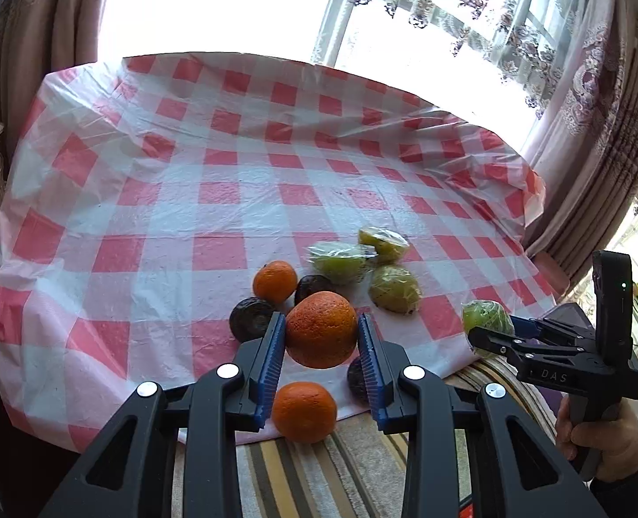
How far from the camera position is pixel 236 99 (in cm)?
48.0

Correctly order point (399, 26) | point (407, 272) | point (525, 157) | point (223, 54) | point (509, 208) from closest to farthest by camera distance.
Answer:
point (407, 272), point (223, 54), point (509, 208), point (399, 26), point (525, 157)

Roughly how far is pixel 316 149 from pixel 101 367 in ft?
1.712

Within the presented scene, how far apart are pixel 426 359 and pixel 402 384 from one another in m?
0.194

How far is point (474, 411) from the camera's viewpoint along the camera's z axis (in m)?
0.060

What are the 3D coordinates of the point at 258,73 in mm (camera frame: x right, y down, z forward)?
(-134, -403, 483)

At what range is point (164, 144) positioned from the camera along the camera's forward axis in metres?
0.369

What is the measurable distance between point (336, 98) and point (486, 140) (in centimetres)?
37.8

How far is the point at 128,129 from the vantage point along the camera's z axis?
0.307 metres

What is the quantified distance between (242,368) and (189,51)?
0.627 metres

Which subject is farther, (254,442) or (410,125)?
(410,125)

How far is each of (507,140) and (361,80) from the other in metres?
0.775

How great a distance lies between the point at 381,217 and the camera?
1.310ft

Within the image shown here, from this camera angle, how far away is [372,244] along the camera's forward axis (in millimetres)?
294

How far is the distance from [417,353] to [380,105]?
24.26 inches

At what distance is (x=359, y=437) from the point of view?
0.543 ft

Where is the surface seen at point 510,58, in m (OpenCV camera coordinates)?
(0.754, -0.790, 0.642)

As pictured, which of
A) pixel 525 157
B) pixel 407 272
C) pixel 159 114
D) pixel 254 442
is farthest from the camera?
pixel 525 157

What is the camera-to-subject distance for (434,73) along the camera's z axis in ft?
2.142

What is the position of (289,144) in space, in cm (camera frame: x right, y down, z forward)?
(-6.1, -23.1, 51.8)

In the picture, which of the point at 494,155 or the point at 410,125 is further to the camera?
the point at 410,125

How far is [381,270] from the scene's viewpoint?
28.7cm

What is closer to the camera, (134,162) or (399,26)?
(134,162)
